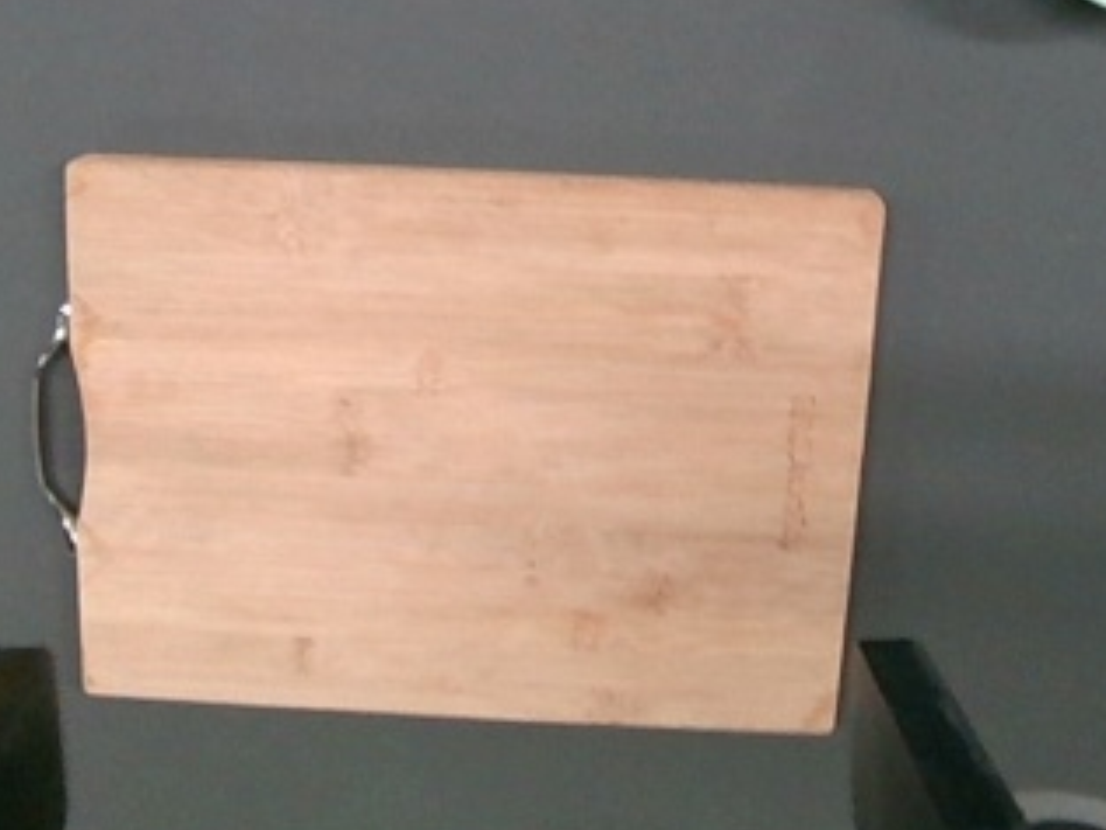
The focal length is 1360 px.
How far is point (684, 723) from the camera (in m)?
0.595
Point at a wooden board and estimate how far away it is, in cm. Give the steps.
Location: (453, 446)
Endpoints: (84, 426), (860, 463)
Size in the image = √((860 − 84)² + (463 − 426)²) = 777 px
Real size ≈ 32.8 cm
Depth = focal length × real size ÷ size in the image = 1360 × 32.8 ÷ 777 = 57.4 cm
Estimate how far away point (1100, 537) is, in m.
0.585
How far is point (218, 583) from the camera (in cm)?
58.7
